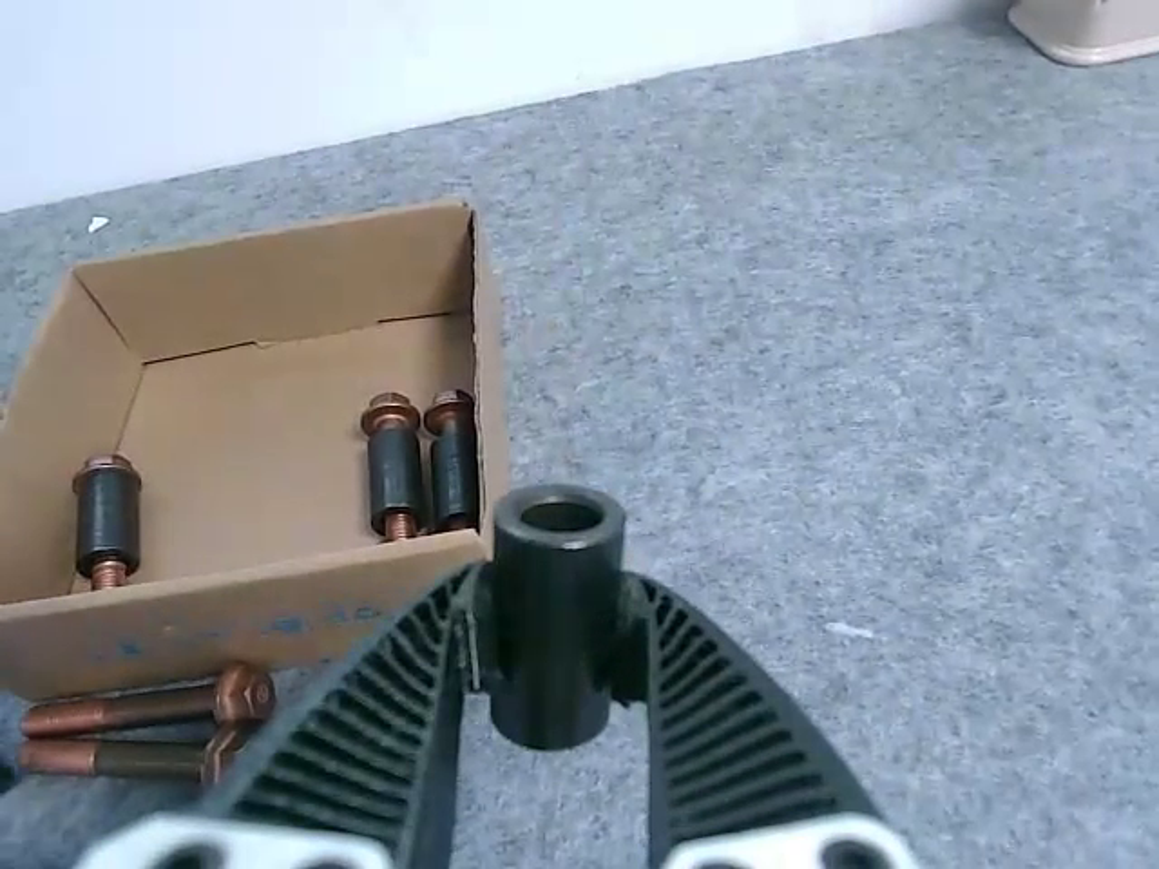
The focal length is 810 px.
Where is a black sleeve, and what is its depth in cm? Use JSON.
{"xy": [553, 545], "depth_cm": 10.0}
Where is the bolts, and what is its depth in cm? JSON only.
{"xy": [147, 708], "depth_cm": 23.8}
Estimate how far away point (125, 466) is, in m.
0.29
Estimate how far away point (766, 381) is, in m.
0.30
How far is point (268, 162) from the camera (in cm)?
44.2
